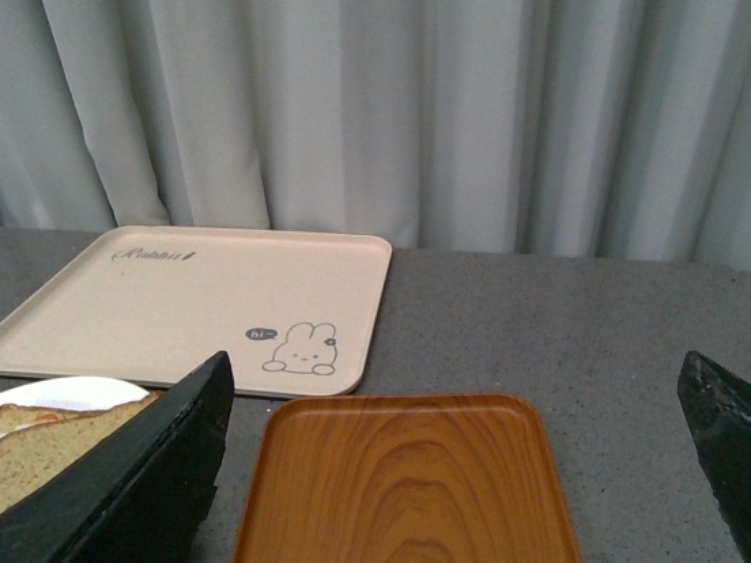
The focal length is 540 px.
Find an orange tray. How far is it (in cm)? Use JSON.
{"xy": [365, 478], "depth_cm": 40.6}
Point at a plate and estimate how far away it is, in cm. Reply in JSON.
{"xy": [80, 393], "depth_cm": 44.8}
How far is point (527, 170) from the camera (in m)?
0.658
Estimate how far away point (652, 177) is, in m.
0.639
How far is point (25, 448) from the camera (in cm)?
35.7
